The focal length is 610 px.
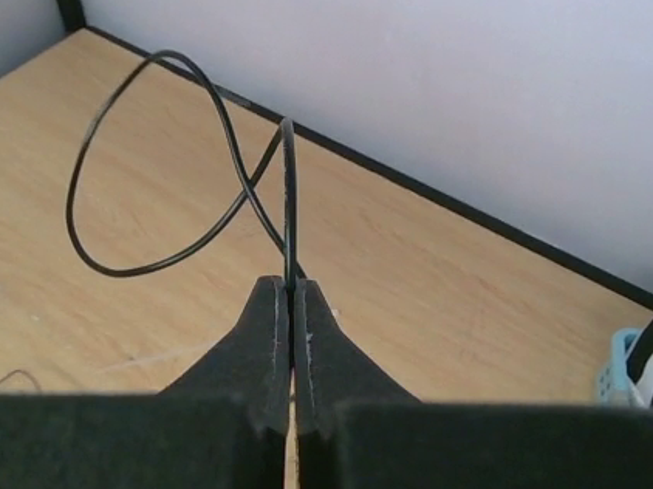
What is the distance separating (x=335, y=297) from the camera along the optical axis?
2.160ft

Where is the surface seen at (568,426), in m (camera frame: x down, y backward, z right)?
(0.010, -0.035, 0.013)

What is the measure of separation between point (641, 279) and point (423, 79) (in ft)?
1.11

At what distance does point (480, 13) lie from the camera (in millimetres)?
586

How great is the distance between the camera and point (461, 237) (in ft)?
2.34

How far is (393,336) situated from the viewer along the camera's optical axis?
0.63m

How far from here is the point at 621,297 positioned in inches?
26.45

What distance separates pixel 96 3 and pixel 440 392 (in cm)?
78.1

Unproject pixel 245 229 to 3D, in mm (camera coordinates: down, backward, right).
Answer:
(-18, -708, -95)

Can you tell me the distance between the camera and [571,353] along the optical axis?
62.8cm

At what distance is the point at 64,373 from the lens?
0.59m

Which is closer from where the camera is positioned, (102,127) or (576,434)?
(576,434)

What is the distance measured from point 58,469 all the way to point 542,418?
0.087 ft

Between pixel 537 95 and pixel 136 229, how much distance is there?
46.3cm

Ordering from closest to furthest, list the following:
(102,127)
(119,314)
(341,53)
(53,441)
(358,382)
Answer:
1. (53,441)
2. (358,382)
3. (119,314)
4. (341,53)
5. (102,127)

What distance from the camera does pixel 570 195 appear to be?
68.1 centimetres

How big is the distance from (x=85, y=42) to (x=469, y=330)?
715mm

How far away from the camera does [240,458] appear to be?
0.136 feet

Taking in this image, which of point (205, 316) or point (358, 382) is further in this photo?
point (205, 316)

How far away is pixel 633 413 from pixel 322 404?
4.5cm

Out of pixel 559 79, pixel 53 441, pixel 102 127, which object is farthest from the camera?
pixel 102 127

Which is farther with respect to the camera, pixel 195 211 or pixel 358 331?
pixel 195 211

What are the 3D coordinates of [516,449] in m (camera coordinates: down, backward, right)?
(0.011, -0.034, 0.010)
